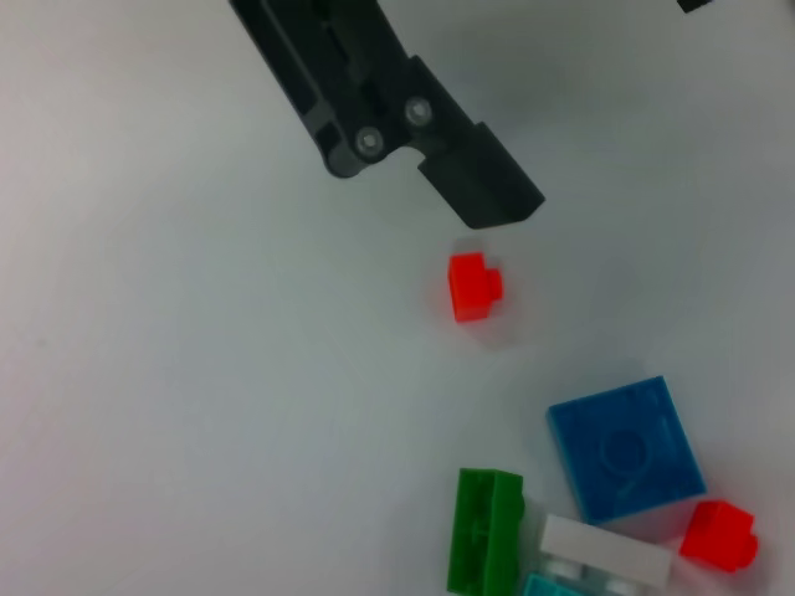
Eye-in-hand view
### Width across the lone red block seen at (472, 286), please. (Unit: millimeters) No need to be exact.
Around 15 millimetres

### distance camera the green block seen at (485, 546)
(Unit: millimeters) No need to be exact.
Around 194 millimetres

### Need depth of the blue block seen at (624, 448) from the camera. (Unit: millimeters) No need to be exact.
Around 198 millimetres

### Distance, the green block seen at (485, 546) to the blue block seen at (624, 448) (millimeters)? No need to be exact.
Around 44 millimetres

